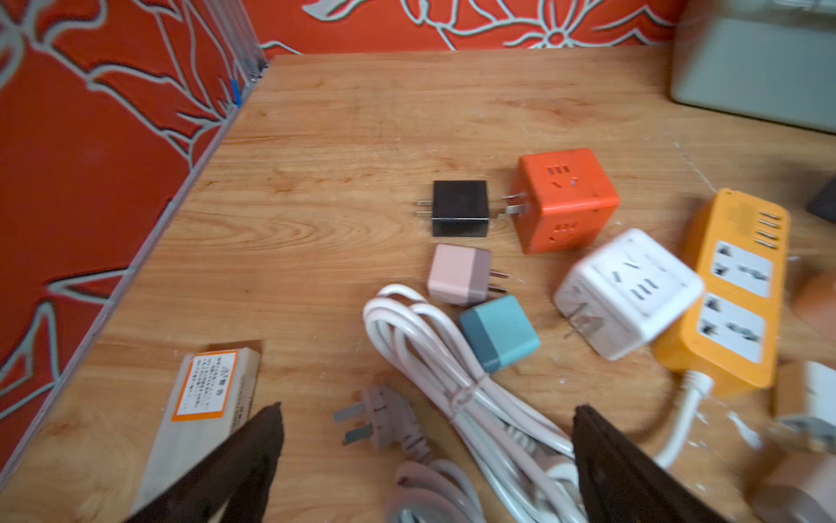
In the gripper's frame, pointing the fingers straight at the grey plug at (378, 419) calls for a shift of 2.7 cm to the left and 7.2 cm down.
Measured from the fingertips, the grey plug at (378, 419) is 9.2 cm away.
